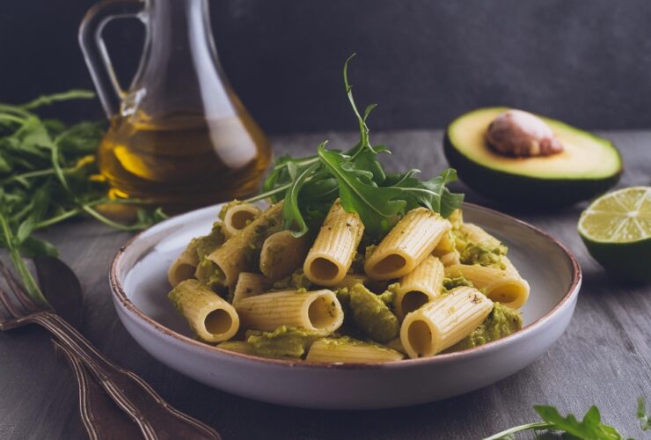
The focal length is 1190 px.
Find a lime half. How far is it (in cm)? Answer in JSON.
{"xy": [620, 232], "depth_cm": 62.7}
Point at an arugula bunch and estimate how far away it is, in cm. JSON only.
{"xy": [353, 184], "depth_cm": 53.0}
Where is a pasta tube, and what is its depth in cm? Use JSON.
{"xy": [292, 311], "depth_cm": 49.8}
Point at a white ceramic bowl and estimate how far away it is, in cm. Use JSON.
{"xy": [342, 380], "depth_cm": 45.6}
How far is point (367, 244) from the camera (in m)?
0.55
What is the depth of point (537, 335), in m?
0.48
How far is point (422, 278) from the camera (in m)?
0.52
